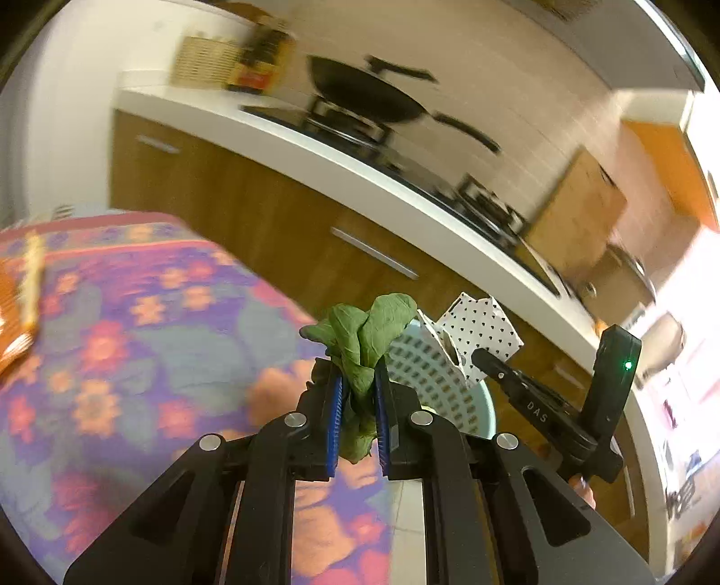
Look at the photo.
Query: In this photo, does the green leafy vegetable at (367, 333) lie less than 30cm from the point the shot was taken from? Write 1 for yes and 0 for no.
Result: 1
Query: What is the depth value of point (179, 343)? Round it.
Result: 18cm.
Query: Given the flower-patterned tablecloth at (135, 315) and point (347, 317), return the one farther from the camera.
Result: The flower-patterned tablecloth at (135, 315).
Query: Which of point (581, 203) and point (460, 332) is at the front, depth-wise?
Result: Point (460, 332).
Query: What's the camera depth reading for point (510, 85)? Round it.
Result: 61cm.
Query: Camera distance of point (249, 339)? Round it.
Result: 22cm.
